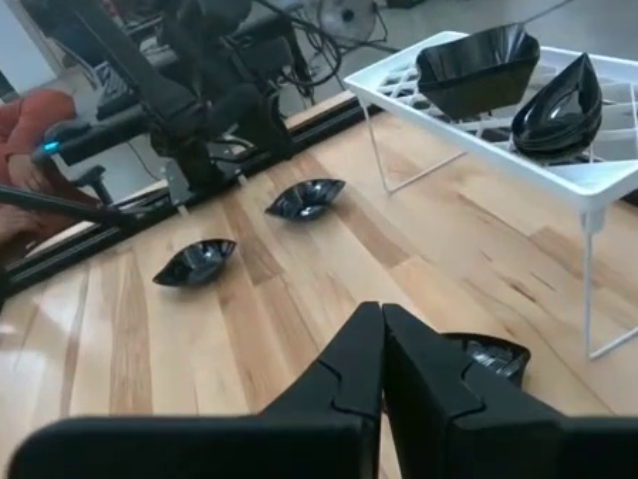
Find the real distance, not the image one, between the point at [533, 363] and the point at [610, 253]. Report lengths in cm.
It's about 14.0 centimetres.
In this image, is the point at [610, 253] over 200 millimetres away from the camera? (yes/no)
Yes.
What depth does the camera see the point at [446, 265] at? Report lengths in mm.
451 millimetres.
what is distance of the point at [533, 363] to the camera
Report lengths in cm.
Close to 34.2 centimetres.
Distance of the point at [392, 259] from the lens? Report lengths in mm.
Around 480 millimetres.
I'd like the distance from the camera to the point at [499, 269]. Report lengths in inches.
16.8 inches or so.
